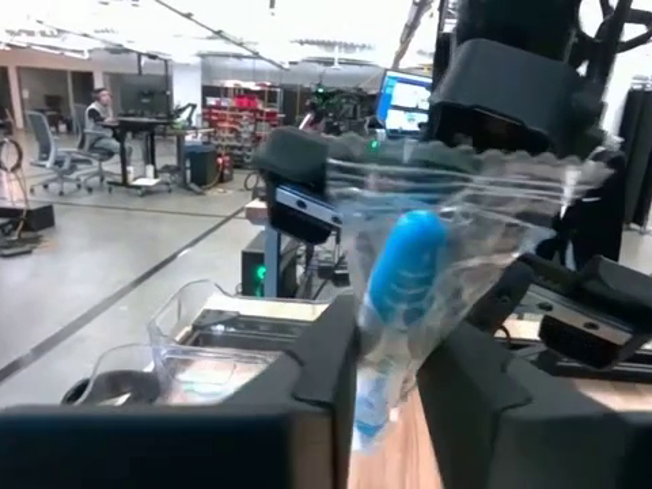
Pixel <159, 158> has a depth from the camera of 5.95 metres.
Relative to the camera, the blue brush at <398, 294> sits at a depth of 0.08 metres.
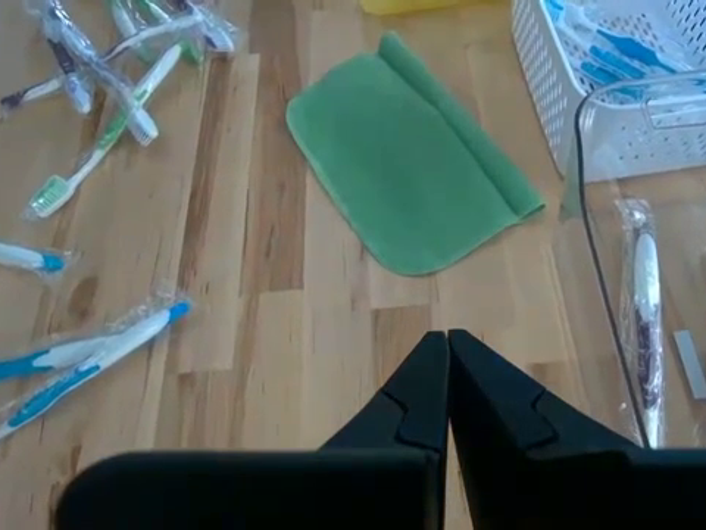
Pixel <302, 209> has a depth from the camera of 0.35 metres.
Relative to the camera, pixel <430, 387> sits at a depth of 0.07 metres.
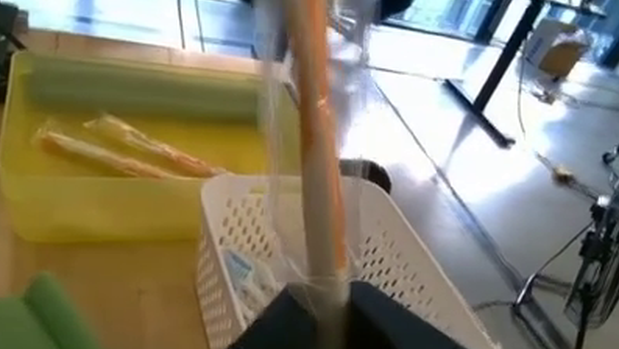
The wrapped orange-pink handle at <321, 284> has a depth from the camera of 0.09 metres.
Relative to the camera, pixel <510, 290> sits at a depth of 1.88 metres.
